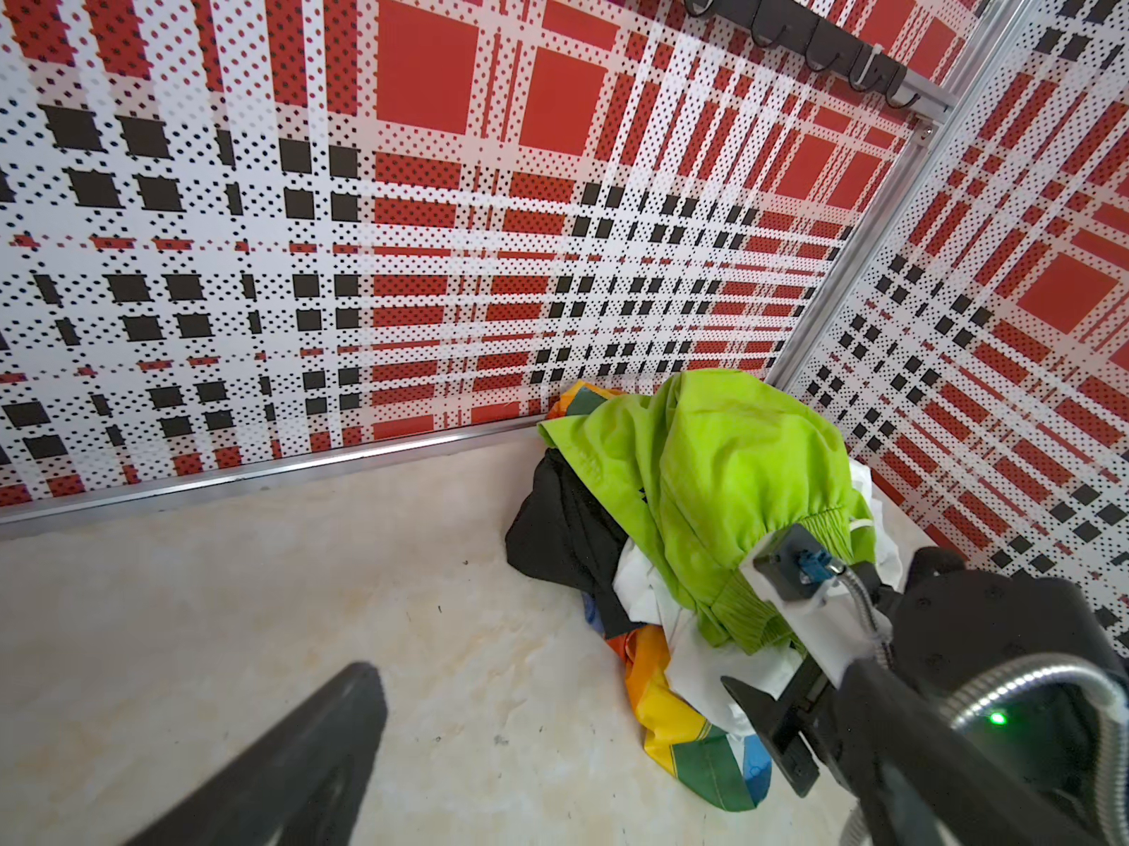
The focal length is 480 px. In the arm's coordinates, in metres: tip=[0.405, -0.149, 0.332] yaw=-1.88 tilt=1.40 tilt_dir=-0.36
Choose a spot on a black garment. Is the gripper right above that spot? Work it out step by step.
Black garment: at (565, 538)
Where the gripper would land: below the image
Error right in the image ≈ 0.029 m
Error up in the image ≈ 0.244 m
Image right, in the arm's axes = (cos(yaw), sin(yaw)) = (cos(-1.88), sin(-1.88)) = (-0.304, -0.953)
Image up, in the arm's axes = (-sin(yaw), cos(yaw)) = (0.953, -0.304)
Move = error right × image right + error up × image up = 0.029 × (-0.304, -0.953) + 0.244 × (0.953, -0.304) = (0.224, -0.102) m
Target = tip + move = (0.405, -0.149) + (0.224, -0.102) = (0.629, -0.251) m
Length of the move = √(0.224² + (-0.102)²) = 0.246 m
Lined up (within 0.02 m)? 0.246 ≥ 0.02, so no
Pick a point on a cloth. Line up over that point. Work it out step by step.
Cloth: at (715, 462)
Where the gripper would land: below the image
Error right in the image ≈ 0.141 m
Error up in the image ≈ 0.263 m
Image right, in the arm's axes = (cos(yaw), sin(yaw)) = (cos(-1.88), sin(-1.88)) = (-0.304, -0.953)
Image up, in the arm's axes = (-sin(yaw), cos(yaw)) = (0.953, -0.304)
Move = error right × image right + error up × image up = 0.141 × (-0.304, -0.953) + 0.263 × (0.953, -0.304) = (0.208, -0.214) m
Target = tip + move = (0.405, -0.149) + (0.208, -0.214) = (0.613, -0.363) m
Length of the move = √(0.208² + (-0.214)²) = 0.298 m
Lined up to begin with (within 0.02 m)? 0.298 ≥ 0.02, so no
